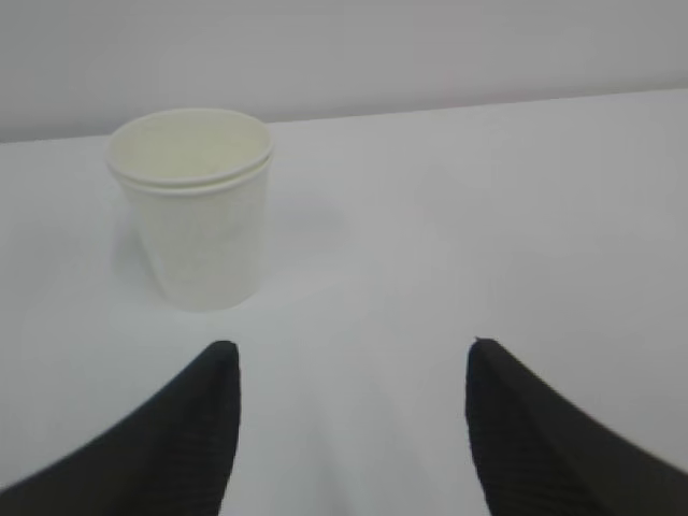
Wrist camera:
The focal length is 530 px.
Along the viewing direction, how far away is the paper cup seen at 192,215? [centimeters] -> 23.1 centimeters
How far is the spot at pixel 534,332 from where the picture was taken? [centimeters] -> 27.3 centimeters
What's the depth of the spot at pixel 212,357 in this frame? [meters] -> 0.106 meters
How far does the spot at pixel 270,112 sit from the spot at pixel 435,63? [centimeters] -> 16.0 centimeters
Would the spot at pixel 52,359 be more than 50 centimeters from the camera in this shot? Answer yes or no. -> No
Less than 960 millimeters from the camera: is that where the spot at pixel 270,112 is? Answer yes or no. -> Yes
